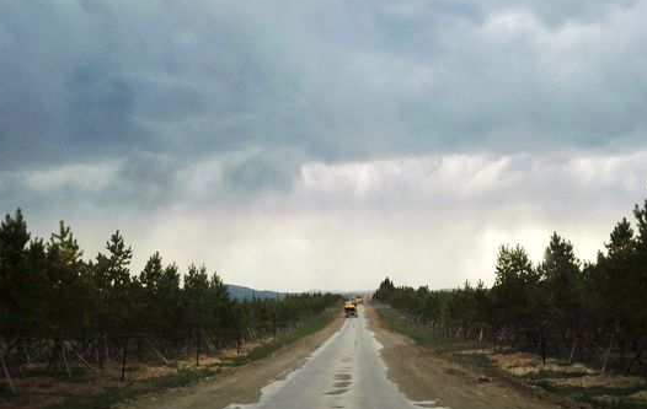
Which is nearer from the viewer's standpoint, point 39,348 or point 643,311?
point 643,311

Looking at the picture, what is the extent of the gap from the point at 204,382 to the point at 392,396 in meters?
11.0

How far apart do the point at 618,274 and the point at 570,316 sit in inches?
572

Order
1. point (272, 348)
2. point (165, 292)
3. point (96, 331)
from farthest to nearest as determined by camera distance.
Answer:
point (272, 348), point (165, 292), point (96, 331)

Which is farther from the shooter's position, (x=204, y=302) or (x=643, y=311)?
(x=204, y=302)

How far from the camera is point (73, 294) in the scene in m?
29.9

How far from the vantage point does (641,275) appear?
2423cm

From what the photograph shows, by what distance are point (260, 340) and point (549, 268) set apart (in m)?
35.1

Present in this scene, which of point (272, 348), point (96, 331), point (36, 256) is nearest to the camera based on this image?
point (36, 256)

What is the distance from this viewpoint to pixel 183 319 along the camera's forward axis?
153 ft

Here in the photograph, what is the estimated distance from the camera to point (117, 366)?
39.1 meters

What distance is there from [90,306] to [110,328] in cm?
742

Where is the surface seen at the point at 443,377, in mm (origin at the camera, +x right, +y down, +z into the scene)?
(5819, 8396, 27133)

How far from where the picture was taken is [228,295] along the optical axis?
2315 inches

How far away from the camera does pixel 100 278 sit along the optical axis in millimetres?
41615

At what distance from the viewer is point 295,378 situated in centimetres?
2770

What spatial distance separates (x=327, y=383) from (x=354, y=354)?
1857cm

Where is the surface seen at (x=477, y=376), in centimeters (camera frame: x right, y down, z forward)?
(773, 862, 2794)

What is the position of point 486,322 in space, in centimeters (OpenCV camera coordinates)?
(1456, 1054, 4973)

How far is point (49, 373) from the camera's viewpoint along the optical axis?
34.2 m

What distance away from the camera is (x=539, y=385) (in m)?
24.7

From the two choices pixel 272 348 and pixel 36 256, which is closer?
pixel 36 256

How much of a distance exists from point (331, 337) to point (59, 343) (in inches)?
1631
